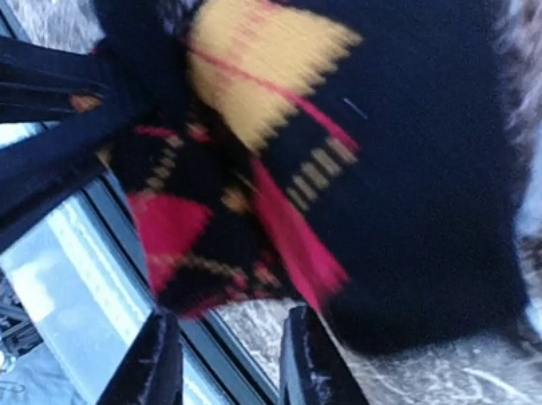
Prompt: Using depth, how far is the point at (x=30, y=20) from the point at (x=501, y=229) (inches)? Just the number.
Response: 8.6

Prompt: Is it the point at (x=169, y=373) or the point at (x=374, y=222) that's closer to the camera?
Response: point at (x=169, y=373)

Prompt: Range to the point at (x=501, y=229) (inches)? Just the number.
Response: 3.2

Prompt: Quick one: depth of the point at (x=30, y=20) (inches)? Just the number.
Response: 7.5

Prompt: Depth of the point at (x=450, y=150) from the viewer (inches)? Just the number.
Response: 3.1

